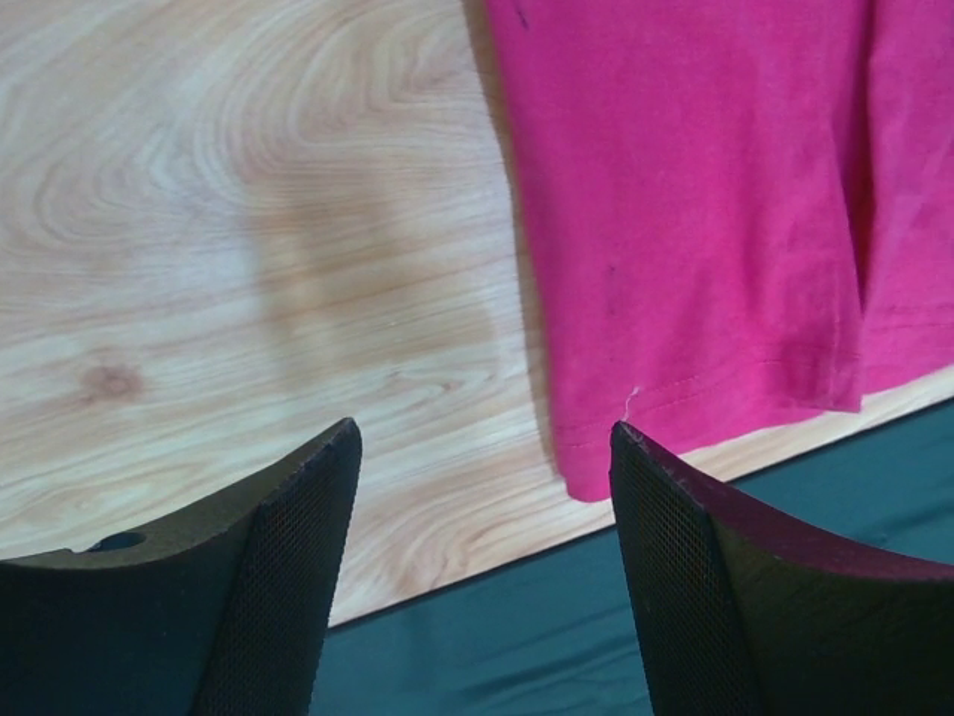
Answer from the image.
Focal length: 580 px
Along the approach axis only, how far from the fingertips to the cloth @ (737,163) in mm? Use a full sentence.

Along where the gripper points, the separation between its tips and the cloth @ (737,163) is 88 millimeters.

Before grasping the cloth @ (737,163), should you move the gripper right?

yes

